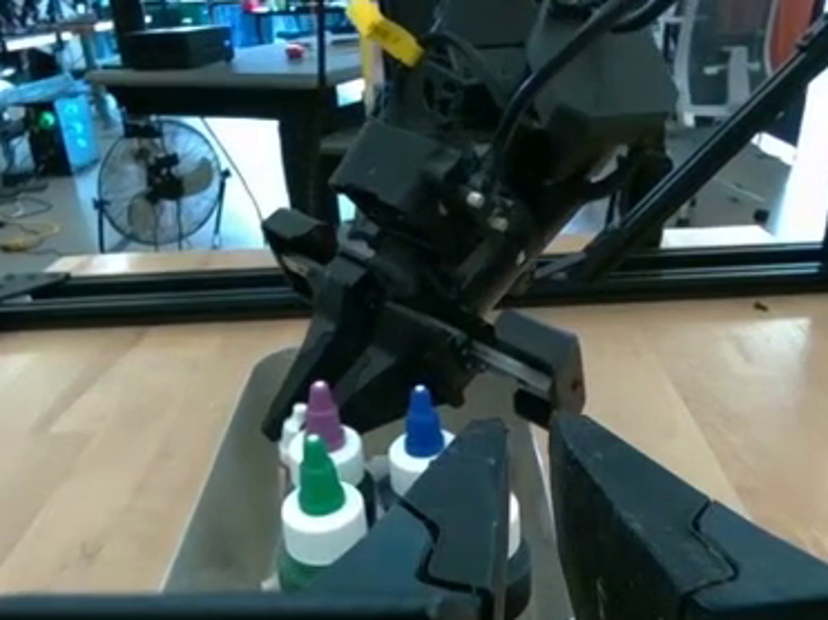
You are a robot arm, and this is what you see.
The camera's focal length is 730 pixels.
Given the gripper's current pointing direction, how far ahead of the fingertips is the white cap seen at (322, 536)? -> About 0.092 metres, forward only.
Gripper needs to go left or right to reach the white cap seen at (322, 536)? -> Hmm, left.
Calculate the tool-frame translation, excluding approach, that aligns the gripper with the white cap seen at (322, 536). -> Move the gripper 0.052 metres to the left and 0.090 metres down.
